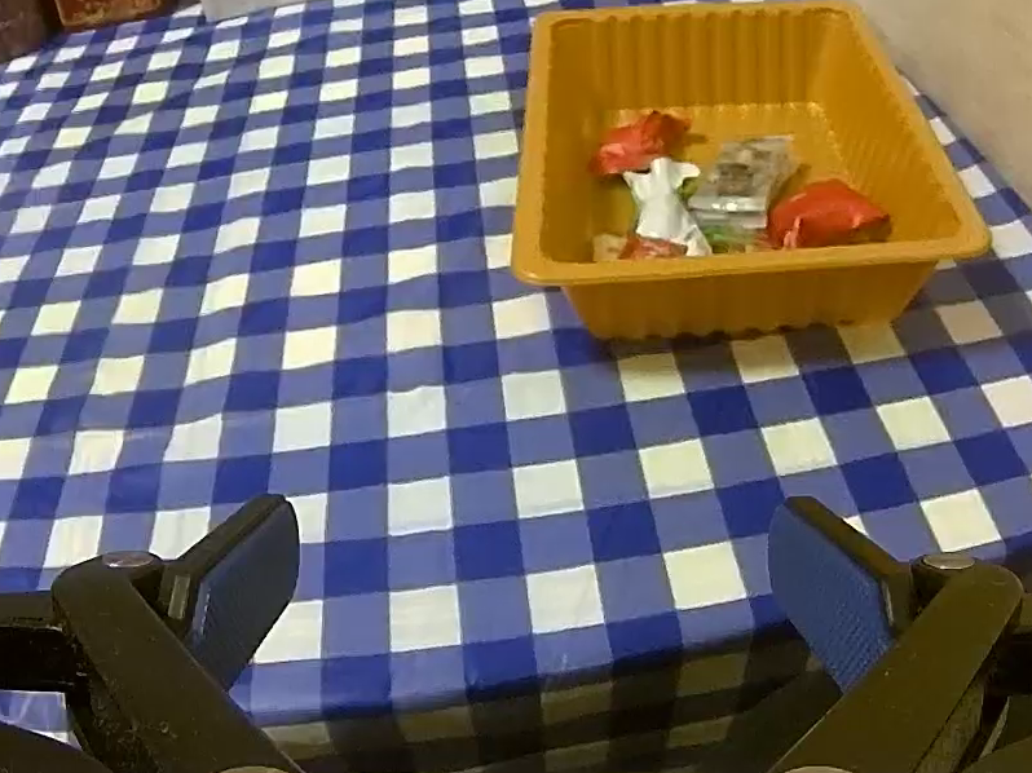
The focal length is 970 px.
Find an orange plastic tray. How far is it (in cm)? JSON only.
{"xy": [745, 291], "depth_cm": 42.9}
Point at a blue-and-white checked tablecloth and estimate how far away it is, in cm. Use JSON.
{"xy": [228, 265], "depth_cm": 55.2}
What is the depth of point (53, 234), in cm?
60.1
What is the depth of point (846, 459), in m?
0.40
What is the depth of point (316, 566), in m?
0.38
